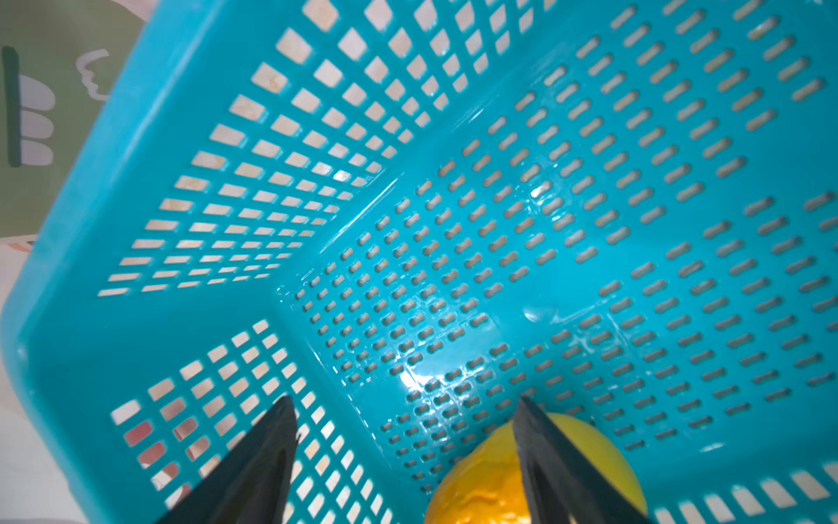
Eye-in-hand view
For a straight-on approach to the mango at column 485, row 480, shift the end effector 33mm right and 55mm down.
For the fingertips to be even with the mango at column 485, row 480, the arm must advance 12mm.
